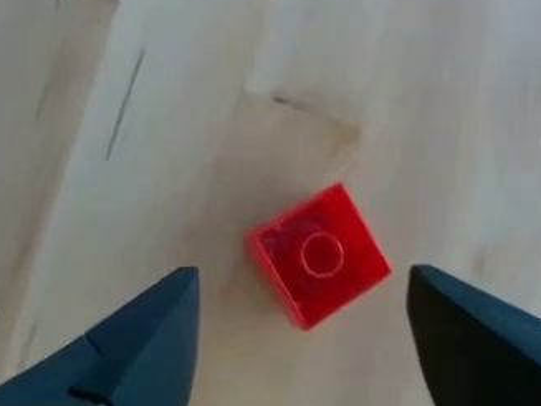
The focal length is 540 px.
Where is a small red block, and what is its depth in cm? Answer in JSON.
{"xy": [320, 256], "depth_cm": 15.6}
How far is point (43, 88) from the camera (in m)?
0.161
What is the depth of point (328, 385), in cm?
17.3
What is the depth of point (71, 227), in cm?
16.0
